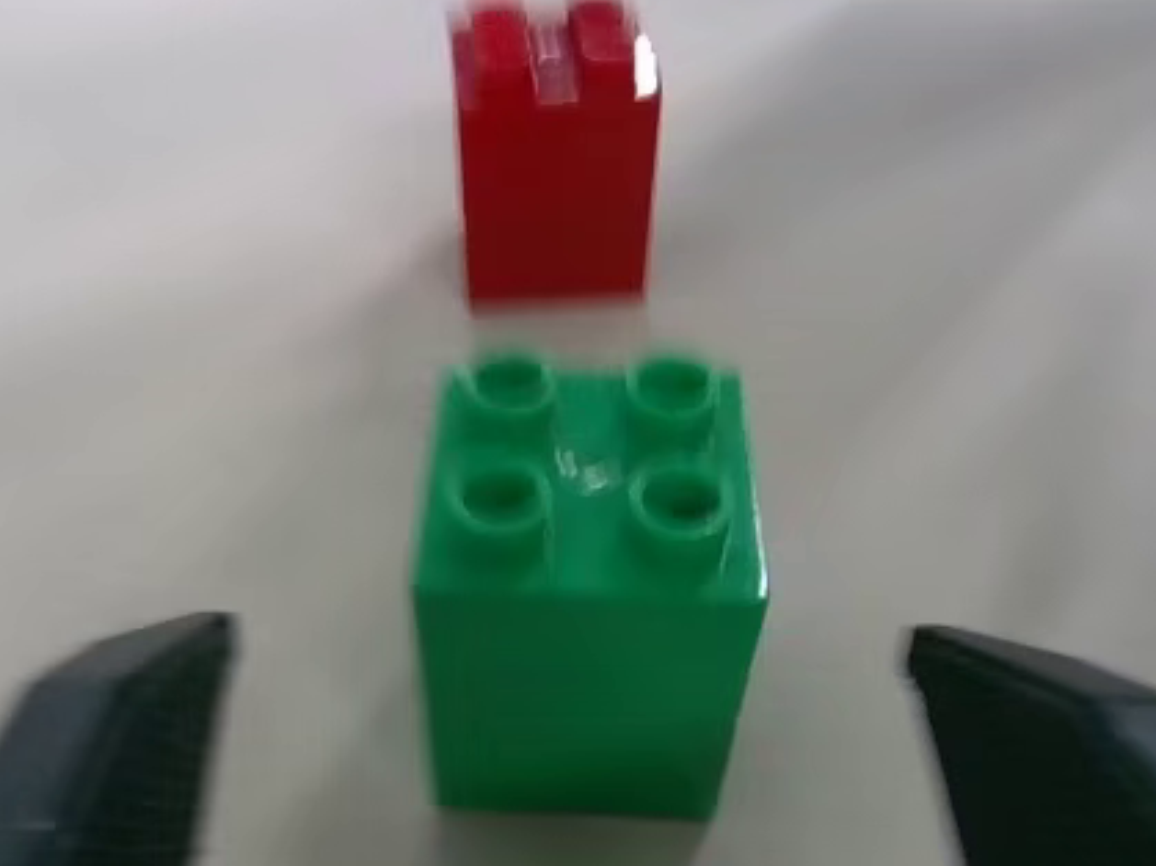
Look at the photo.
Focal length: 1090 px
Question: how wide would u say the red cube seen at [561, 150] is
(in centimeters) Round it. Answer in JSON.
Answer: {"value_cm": 3}

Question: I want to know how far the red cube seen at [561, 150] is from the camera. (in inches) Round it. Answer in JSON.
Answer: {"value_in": 7}

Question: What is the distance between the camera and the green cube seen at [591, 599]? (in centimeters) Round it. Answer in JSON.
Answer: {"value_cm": 9}

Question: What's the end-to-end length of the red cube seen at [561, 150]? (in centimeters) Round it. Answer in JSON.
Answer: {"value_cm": 5}

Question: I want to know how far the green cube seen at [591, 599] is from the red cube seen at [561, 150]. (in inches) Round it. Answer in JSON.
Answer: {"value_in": 4}

